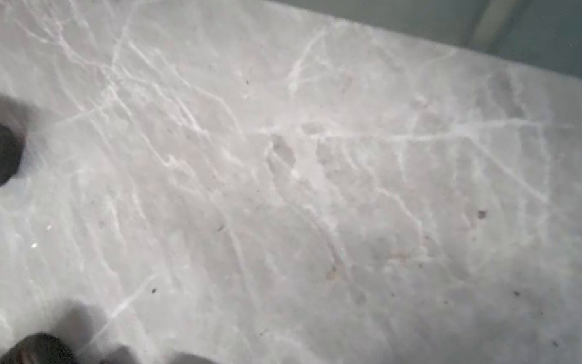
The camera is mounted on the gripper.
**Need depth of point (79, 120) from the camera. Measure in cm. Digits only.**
11

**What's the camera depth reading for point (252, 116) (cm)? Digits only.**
11

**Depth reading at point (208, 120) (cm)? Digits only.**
11

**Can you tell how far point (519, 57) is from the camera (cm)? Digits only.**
9

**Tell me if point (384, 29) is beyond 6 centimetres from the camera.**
yep

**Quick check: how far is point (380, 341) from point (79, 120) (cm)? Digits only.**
9

